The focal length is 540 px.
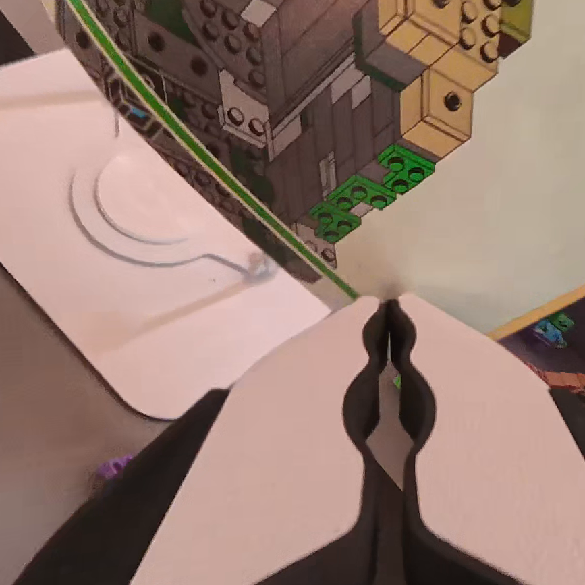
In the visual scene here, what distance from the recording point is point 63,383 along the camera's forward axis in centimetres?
28.9

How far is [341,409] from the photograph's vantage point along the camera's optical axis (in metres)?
0.089

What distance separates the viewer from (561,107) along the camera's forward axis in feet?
0.338

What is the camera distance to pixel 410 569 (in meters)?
0.072

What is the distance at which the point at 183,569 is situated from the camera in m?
0.067

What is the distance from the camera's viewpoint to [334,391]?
94mm

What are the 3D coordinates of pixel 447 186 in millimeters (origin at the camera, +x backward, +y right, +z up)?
(-118, 35, 23)

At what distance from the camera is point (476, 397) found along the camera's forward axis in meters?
0.088

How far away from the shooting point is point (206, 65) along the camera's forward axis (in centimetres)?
12.5

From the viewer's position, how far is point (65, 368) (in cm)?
29.2
